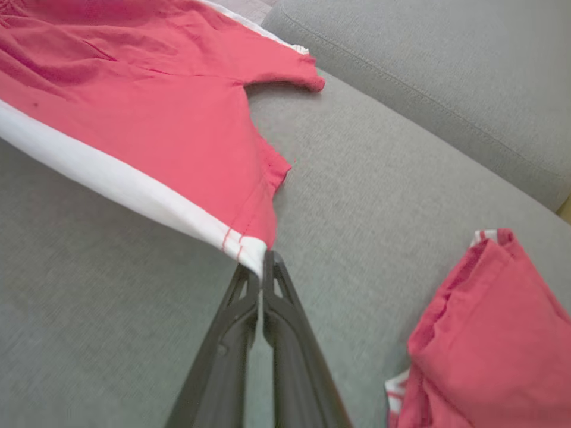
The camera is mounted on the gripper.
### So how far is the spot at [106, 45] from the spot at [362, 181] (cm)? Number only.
26.1

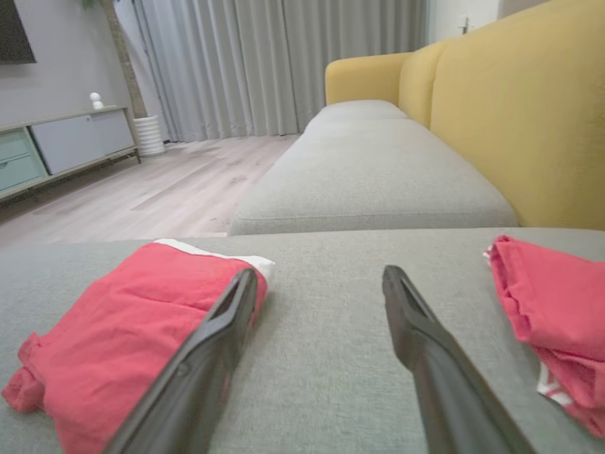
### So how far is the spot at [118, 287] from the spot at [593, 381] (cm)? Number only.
31.0

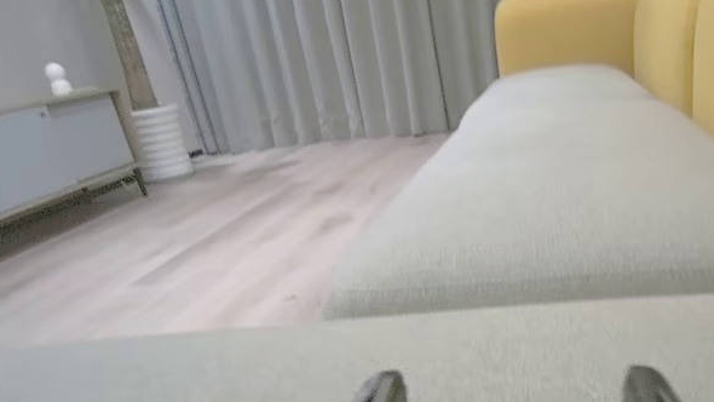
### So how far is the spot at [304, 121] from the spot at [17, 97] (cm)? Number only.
149.7

